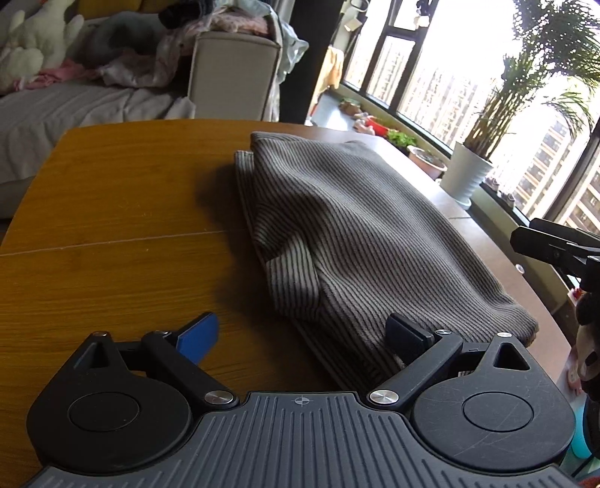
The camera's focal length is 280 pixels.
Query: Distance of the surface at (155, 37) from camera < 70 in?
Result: yes
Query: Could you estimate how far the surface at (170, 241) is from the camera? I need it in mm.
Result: 197
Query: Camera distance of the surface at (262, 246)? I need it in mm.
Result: 201
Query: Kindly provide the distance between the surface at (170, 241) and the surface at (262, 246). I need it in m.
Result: 0.071
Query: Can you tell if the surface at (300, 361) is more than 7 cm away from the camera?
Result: yes
